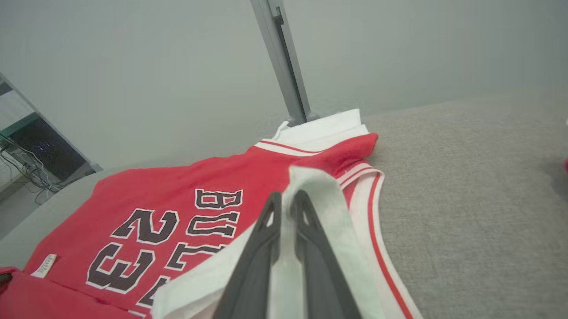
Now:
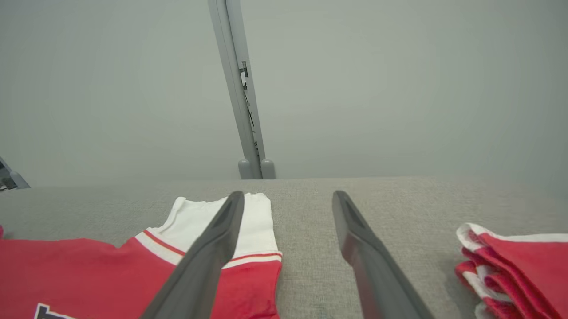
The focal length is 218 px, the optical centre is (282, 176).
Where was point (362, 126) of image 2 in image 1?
[418, 55]
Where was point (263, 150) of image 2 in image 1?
[308, 103]
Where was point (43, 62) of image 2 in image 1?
[93, 53]
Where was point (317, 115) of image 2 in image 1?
[364, 52]
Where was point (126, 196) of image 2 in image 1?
[194, 155]
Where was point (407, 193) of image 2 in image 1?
[489, 108]
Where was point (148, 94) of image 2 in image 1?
[189, 65]
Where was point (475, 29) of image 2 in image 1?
out of view
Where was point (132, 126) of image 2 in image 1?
[180, 101]
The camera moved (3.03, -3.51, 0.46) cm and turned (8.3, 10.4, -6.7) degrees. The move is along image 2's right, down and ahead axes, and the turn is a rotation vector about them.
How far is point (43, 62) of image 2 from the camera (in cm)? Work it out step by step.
Match in image 1: (93, 53)
Lens distortion: too large to triangulate
Depth by eye ≈ 58.2 cm
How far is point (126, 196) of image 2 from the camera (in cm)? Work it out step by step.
Match in image 1: (194, 155)
Lens distortion: small
Corrected for the turn = (194, 155) rotated by (-8.3, -10.4, 6.7) degrees = (146, 173)
Parallax in y = 173 - 196 = -23 px
Pixels from centre = 173 - 176 = -3 px
Depth = (focal length · move down - pixels from centre · move ahead) / parallax = (218 · (-3.51) - (-3) · 0.46) / (-23) = (-765.18 - (-1.38)) / (-23) = -763.8 / (-23) = 33.2 cm
